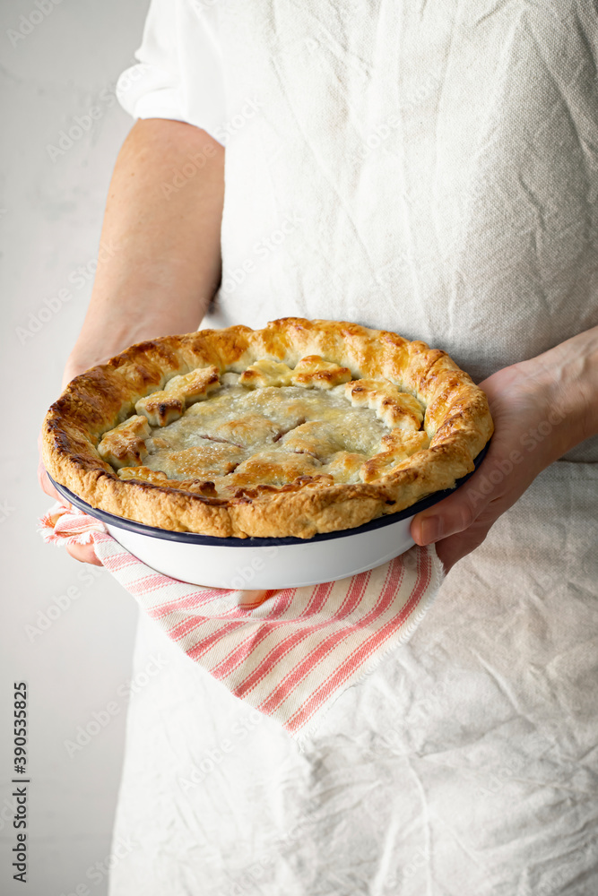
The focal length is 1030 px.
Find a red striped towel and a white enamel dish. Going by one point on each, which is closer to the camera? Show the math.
Red striped towel: pixel (273, 623), depth ≈ 60.0 cm
White enamel dish: pixel (265, 552), depth ≈ 52.2 cm
Compare the depths: 52.2 < 60.0
Closer to the camera: white enamel dish
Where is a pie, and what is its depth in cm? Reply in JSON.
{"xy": [265, 428], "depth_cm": 63.4}
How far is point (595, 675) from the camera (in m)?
0.674
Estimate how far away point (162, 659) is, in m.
0.805
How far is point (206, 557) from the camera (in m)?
0.534
